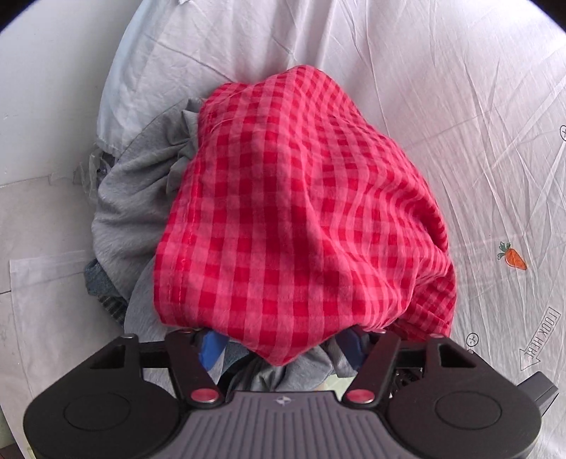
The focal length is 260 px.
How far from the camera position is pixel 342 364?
0.686 feet

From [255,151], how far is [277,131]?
0.019 metres

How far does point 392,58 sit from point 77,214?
0.445m

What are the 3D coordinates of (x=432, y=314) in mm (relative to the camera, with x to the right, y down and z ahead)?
(150, 58, 231)

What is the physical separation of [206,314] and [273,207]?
0.064m

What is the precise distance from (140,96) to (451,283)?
33.5 centimetres

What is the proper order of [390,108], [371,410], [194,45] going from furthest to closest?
[390,108], [194,45], [371,410]

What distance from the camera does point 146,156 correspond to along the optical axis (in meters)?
0.193

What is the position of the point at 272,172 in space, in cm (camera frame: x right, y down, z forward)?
(-0.5, -4.5, 13.7)

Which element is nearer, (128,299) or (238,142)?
(238,142)

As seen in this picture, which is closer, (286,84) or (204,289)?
(204,289)

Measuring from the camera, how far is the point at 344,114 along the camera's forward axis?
211 mm

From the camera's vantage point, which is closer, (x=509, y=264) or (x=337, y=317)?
(x=337, y=317)

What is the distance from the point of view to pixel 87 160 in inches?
10.25

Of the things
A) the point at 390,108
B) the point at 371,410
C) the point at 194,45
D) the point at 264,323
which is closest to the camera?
the point at 371,410

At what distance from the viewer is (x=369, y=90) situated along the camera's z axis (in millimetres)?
286

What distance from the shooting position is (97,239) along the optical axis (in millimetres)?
167

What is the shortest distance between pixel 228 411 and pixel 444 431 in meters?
0.051

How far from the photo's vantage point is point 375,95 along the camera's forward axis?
0.958ft

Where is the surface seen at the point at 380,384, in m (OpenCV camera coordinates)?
(0.027, 0.036, 0.064)

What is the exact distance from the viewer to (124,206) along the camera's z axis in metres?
0.179

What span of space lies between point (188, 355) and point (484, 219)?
0.458 m

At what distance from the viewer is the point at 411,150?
0.351 metres
